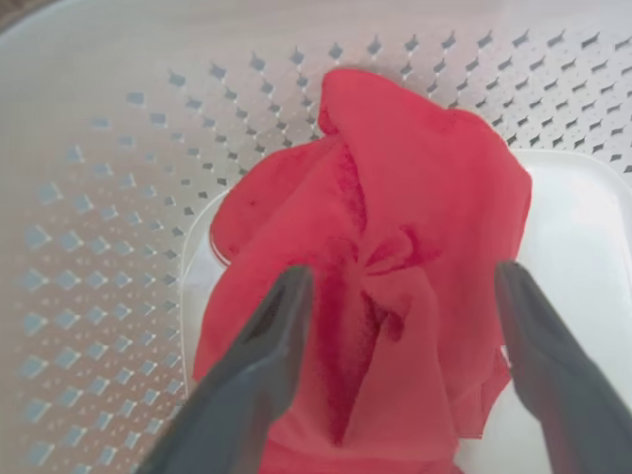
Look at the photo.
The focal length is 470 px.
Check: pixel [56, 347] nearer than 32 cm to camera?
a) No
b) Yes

b) Yes

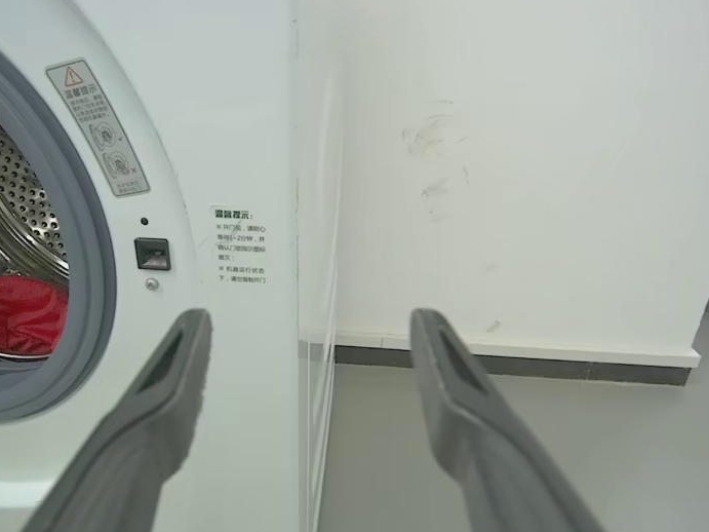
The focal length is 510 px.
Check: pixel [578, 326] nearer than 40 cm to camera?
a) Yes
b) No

b) No

